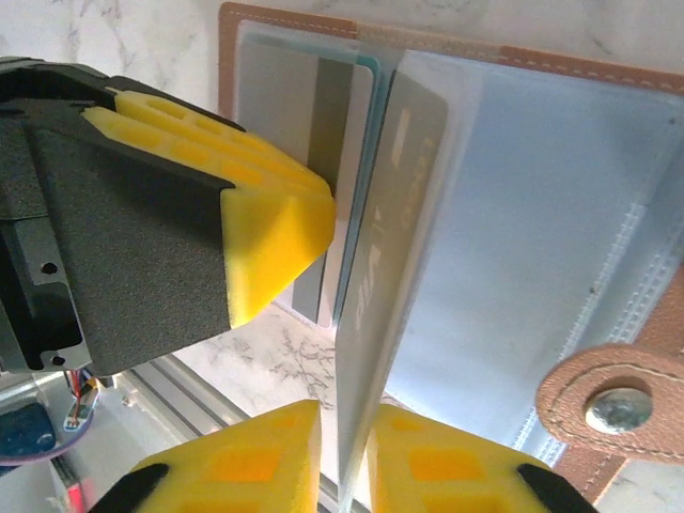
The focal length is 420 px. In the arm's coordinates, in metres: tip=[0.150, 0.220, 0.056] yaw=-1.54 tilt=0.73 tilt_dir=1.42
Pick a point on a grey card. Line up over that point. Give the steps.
Grey card: pixel (390, 214)
Going straight down, the gripper lands at: (438, 352)
Error right in the picture ≈ -0.011 m
Error up in the picture ≈ 0.041 m
Picture right, in the arm's axes = (cos(yaw), sin(yaw)) = (cos(-1.54), sin(-1.54)) = (0.031, -1.000)
Picture up, in the arm's axes = (-sin(yaw), cos(yaw)) = (1.000, 0.031)
Move = error right × picture right + error up × picture up = -0.011 × (0.031, -1.000) + 0.041 × (1.000, 0.031) = (0.041, 0.012) m
Goal = tip + move = (0.150, 0.220) + (0.041, 0.012) = (0.191, 0.232) m
Distance to move = √(0.041² + 0.012²) = 0.043 m
Lined up before the move (within 0.02 m)? 0.043 ≥ 0.02, so no
